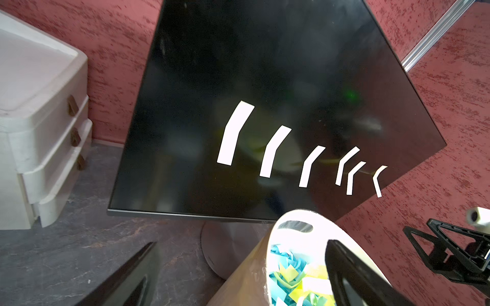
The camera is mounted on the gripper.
<question>What planar move lines the claw up with the narrow yellow sticky note located at 290,273, no forward motion in millimeters?</question>
<answer>right 82 mm, down 229 mm</answer>
